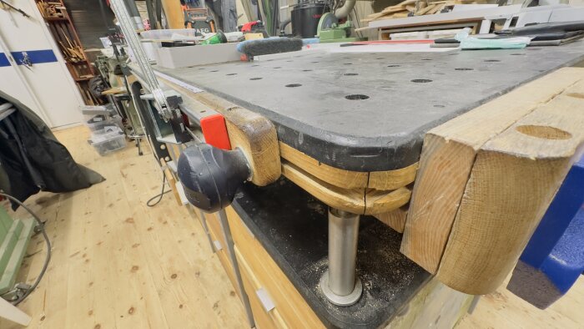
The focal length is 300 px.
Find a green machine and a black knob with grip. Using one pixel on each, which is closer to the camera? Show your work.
Green machine: at (334, 30), depth ≈ 117.1 cm
Black knob with grip: at (211, 175), depth ≈ 21.2 cm
Compare the depths: 21.2 < 117.1
Answer: black knob with grip
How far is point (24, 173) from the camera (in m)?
1.250
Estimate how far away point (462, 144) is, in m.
0.165
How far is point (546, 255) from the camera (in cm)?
23.6
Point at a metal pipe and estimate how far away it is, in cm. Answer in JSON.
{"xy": [342, 260], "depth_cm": 24.6}
